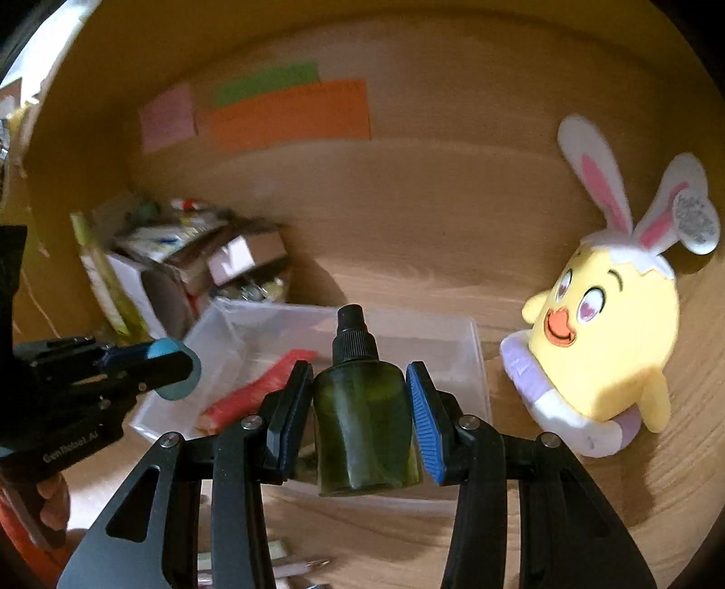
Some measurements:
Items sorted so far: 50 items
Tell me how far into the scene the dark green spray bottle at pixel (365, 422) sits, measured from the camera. 9.3 centimeters.
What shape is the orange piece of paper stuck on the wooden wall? Rectangular
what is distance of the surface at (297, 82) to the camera 21.7 centimeters.
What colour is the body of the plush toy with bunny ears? Yellow
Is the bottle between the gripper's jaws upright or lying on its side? Upright
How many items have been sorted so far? 50 items
